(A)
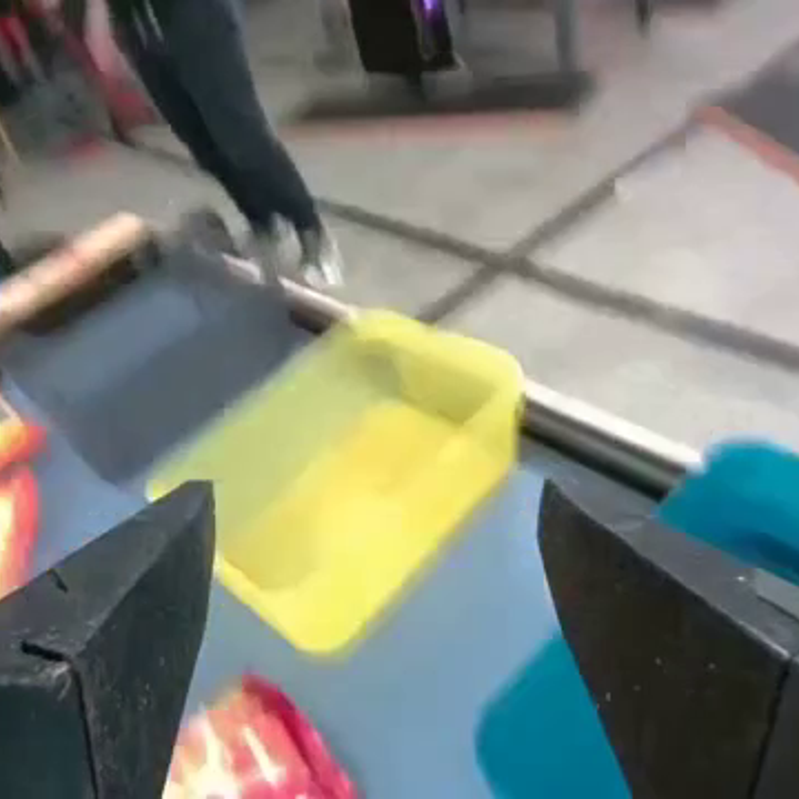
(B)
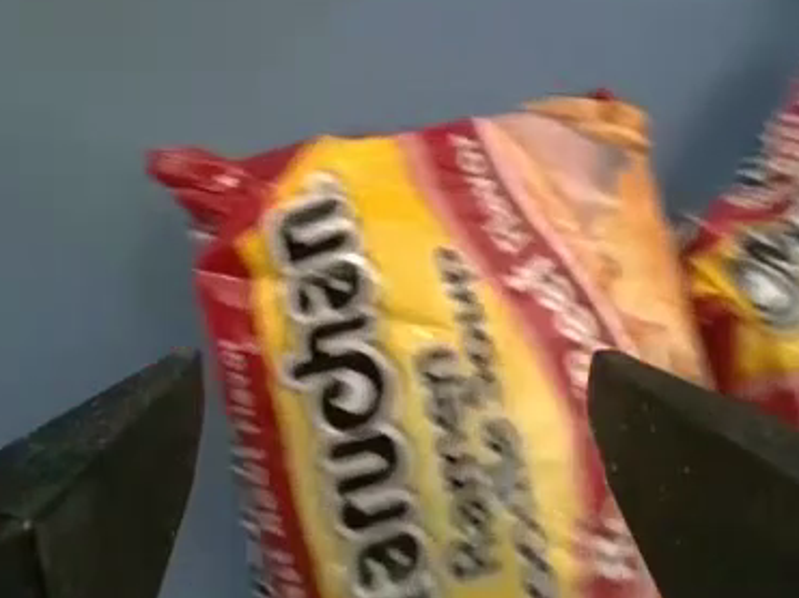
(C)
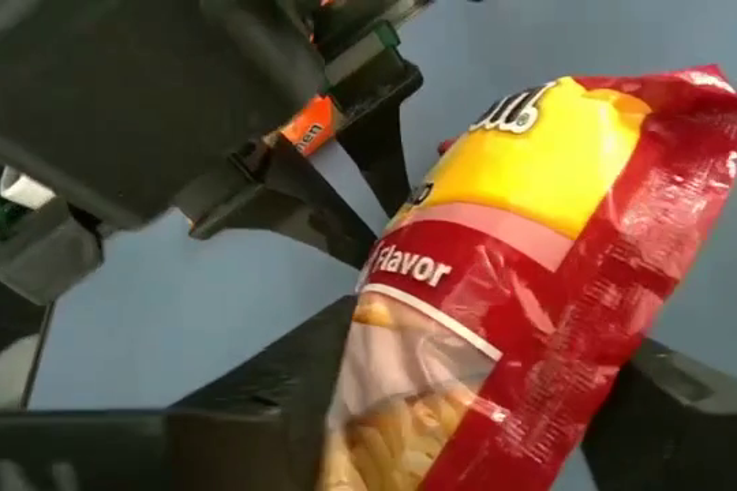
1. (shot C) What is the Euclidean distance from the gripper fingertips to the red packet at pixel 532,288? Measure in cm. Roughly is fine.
around 4 cm
